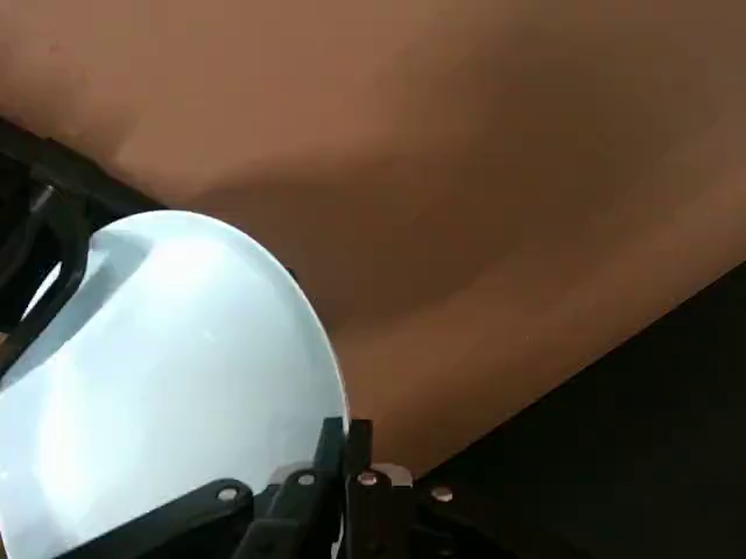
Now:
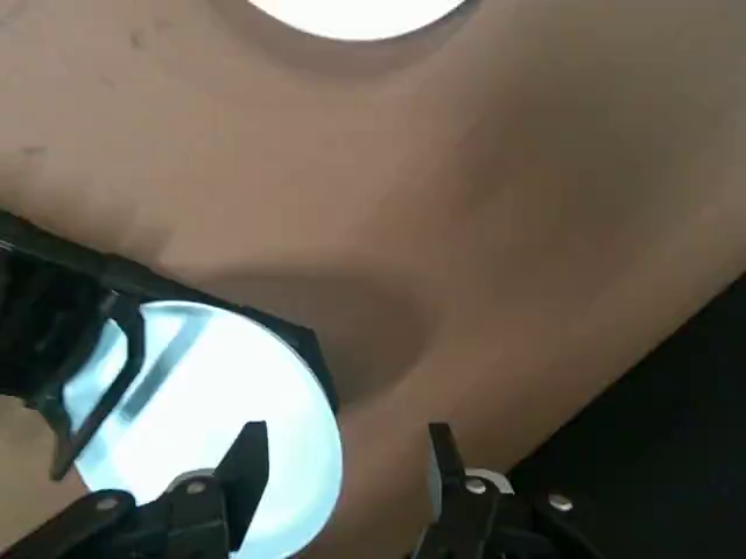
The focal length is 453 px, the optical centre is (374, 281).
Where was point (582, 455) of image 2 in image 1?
[550, 436]
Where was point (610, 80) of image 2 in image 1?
[669, 22]
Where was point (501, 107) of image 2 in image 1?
[546, 34]
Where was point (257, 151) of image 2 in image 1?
[252, 39]
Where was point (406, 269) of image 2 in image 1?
[407, 217]
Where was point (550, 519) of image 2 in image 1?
on the gripper
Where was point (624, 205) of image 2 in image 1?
[646, 177]
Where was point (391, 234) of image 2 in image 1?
[397, 173]
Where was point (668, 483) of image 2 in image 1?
[634, 470]
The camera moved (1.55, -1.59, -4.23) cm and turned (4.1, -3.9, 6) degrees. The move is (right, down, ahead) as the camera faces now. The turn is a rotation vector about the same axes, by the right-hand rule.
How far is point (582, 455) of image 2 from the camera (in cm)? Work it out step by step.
In image 1: (550, 436)
Lens distortion: small
With the camera's turn undone = (550, 436) rotated by (-4.1, 3.9, -6) degrees = (610, 456)
Disparity in x = 610 - 582 = 28 px
Pixels from centre = 610 - 374 = 236 px
Depth = (focal length × move right - pixels from centre × move ahead) / disparity = (453 × 1.55 - 236 × (-4.23)) / 28 = (702.15 - (-998.28)) / 28 = 1700.43 / 28 = 60.7 cm
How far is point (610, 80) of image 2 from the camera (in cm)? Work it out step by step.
In image 1: (669, 22)
Lens distortion: small
With the camera's turn undone = (669, 22) rotated by (-4.1, 3.9, -6) degrees = (674, 22)
Disparity in x = 674 - 610 = 64 px
Pixels from centre = 674 - 374 = 300 px
Depth = (focal length × move right - pixels from centre × move ahead) / disparity = (453 × 1.55 - 300 × (-4.23)) / 64 = (702.15 - (-1269)) / 64 = 1971.15 / 64 = 30.8 cm
